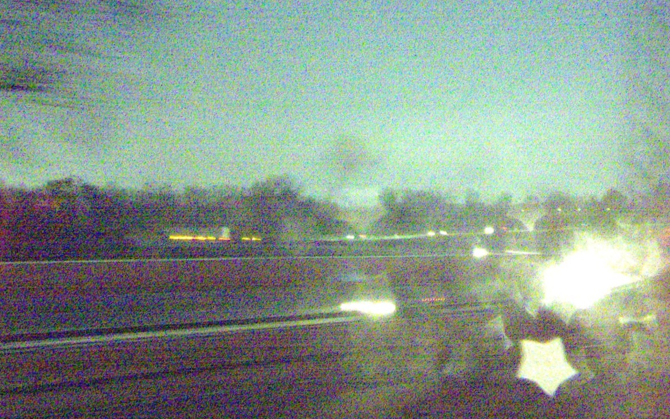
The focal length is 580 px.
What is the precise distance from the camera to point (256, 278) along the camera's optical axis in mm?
3802

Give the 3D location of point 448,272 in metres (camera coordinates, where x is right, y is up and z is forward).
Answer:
(0.87, -0.46, 4.36)

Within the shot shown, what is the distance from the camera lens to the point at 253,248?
3.86 m

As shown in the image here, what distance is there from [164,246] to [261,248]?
58 cm

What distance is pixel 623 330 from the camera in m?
4.83

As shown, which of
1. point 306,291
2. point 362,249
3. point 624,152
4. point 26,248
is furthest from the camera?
point 624,152

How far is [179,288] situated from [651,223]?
17.5 meters

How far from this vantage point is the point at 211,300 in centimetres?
374

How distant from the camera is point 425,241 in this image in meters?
4.30

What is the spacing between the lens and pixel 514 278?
476 cm

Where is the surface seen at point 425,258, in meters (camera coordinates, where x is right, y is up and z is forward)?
(0.68, -0.35, 4.29)

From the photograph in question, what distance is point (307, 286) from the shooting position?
3.90m

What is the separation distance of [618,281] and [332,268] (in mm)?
3117

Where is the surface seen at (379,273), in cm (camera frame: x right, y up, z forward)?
(32, -44, 416)

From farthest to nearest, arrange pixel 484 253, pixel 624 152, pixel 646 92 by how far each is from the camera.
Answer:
1. pixel 624 152
2. pixel 646 92
3. pixel 484 253

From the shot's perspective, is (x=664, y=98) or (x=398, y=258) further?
(x=664, y=98)

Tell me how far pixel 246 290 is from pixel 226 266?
0.22m

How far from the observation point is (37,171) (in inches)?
521

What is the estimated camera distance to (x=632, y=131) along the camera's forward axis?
1861cm

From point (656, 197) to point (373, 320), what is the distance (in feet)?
35.7

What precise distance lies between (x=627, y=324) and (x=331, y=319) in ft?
55.4

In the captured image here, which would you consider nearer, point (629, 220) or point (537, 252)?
point (537, 252)

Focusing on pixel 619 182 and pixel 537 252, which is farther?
pixel 619 182
